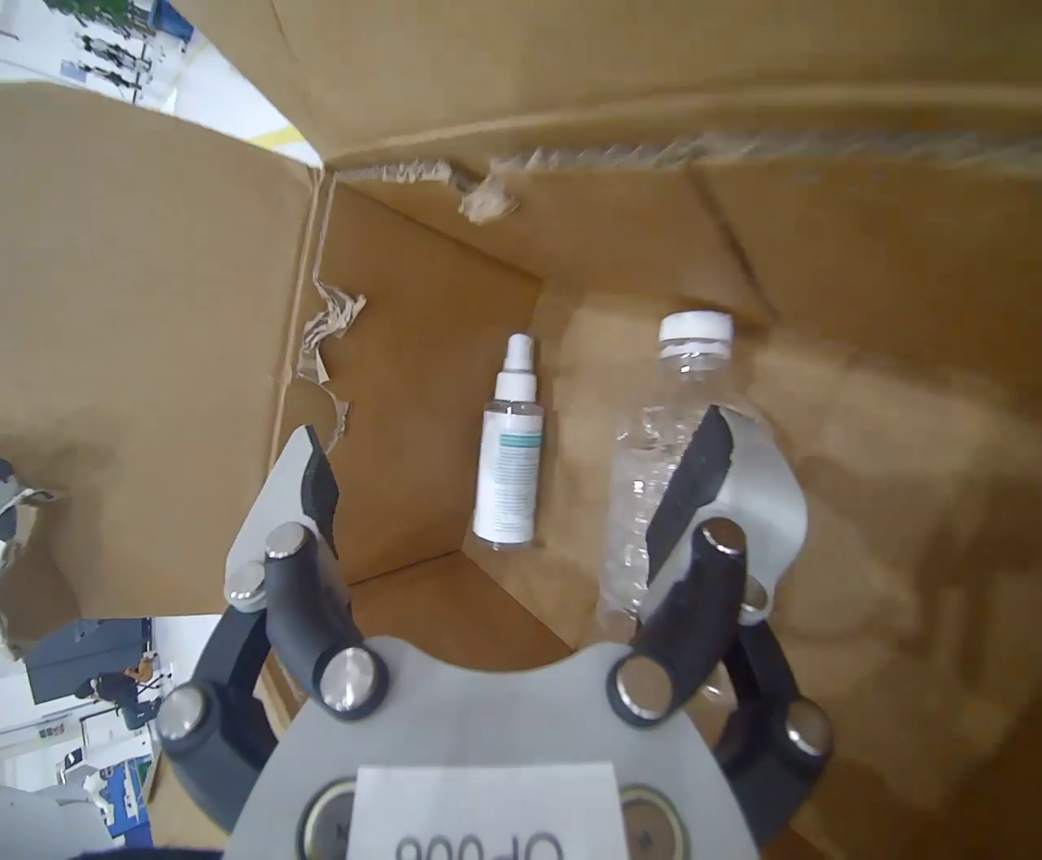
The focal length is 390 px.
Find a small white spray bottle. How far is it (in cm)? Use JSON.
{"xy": [511, 431], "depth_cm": 24.3}
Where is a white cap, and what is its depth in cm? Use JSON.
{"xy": [515, 383], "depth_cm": 24.8}
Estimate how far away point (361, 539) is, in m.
0.24
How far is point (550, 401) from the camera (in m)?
0.26
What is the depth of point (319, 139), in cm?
14.2
